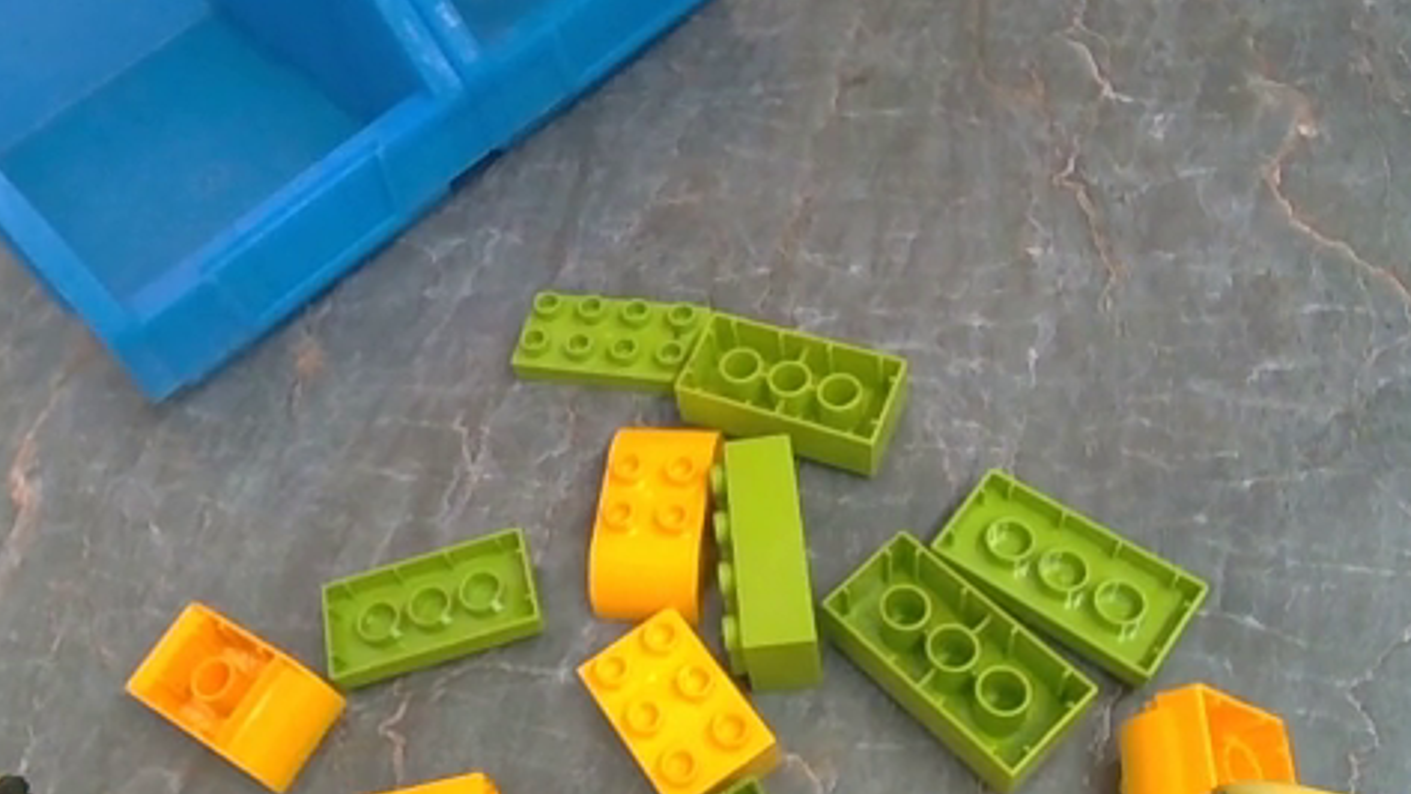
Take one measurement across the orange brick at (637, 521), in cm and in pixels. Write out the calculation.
Actual size ≈ 3.1 cm
Edge pixels: (597, 517), (703, 529)
Apparent size = √((703 − 597)² + (529 − 517)²) = 107 px
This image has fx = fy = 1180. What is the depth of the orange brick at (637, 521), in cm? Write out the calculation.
Depth = focal length × actual size / apparent size = 1180 × 3.1 / 107 = 34.2 cm
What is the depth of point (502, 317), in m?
0.424
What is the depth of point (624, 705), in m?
0.310
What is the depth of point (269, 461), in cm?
40.7
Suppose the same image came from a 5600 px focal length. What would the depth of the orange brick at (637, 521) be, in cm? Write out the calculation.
Depth = focal length × actual size / apparent size = 5600 × 3.1 / 107 = 162.2 cm
